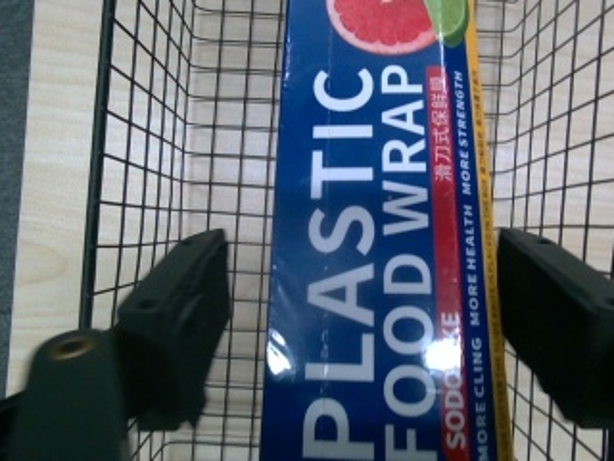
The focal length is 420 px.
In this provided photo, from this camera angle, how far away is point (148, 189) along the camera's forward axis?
0.615 ft

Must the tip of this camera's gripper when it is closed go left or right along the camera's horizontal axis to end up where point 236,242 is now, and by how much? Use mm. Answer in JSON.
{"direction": "left", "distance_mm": 45}

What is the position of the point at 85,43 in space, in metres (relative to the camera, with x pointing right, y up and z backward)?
(-0.101, 0.085, -0.191)

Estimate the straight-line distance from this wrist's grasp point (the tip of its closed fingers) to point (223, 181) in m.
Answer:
0.096

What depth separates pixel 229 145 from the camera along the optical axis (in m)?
0.189

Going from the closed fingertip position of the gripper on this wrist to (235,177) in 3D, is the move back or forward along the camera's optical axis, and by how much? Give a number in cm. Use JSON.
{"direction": "forward", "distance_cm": 7.5}

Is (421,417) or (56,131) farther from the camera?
(56,131)

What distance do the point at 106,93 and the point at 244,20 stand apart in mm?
94

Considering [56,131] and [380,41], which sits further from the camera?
[56,131]

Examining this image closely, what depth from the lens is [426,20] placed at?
0.292ft

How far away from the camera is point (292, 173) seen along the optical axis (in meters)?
0.083

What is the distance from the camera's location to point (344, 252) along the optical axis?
88 mm

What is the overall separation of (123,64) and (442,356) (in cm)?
18.5

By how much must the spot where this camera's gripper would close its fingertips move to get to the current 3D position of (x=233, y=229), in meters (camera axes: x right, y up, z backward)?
(-0.046, 0.008, -0.076)

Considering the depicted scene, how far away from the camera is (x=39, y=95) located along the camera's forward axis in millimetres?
192

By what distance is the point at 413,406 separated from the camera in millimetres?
82

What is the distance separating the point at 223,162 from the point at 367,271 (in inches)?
4.65

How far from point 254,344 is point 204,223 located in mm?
60

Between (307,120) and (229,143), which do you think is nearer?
(307,120)

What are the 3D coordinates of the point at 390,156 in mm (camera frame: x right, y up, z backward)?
(19, 17, -95)

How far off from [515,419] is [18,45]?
1011 mm

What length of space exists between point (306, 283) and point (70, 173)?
0.154 metres

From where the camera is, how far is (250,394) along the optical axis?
195 mm

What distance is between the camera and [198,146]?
18.9cm

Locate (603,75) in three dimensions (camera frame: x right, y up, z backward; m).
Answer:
(0.140, 0.073, -0.191)
